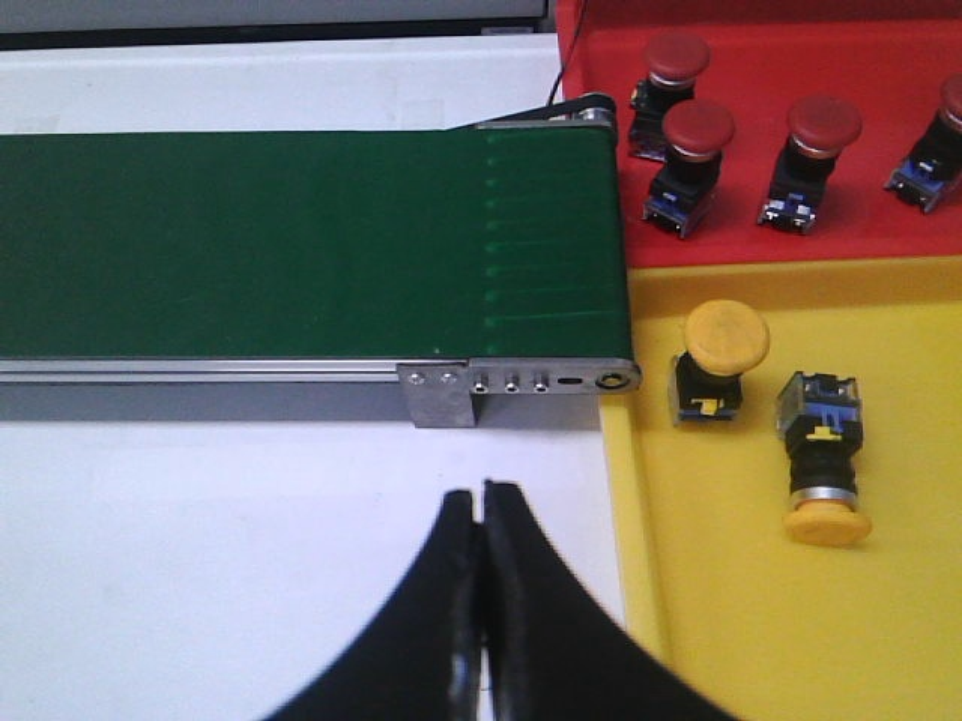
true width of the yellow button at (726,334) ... 3.6cm
